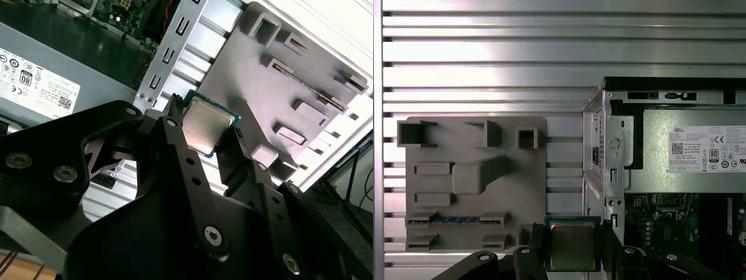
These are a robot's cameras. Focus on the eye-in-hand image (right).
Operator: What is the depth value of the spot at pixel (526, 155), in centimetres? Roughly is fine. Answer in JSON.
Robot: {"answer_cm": 36}
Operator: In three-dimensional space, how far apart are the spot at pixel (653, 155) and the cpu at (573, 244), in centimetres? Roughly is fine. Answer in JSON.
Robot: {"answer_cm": 11}
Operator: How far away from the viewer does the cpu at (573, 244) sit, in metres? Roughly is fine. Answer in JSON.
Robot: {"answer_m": 0.14}
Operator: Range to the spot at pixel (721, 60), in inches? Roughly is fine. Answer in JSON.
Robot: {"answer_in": 14}
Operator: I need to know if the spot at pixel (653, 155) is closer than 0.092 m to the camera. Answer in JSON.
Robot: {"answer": false}
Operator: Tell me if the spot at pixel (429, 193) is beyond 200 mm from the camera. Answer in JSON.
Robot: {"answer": true}
